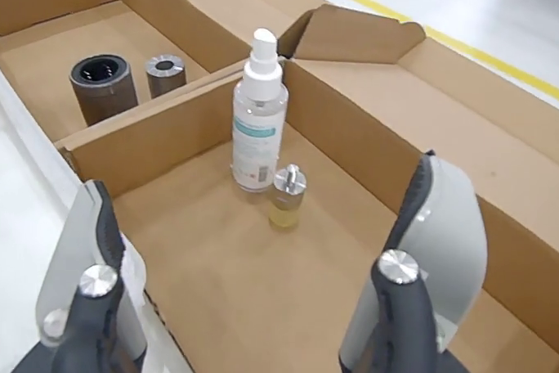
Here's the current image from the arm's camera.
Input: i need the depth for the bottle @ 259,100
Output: Around 27.5 cm.
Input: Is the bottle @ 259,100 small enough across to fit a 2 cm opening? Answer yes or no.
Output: No.
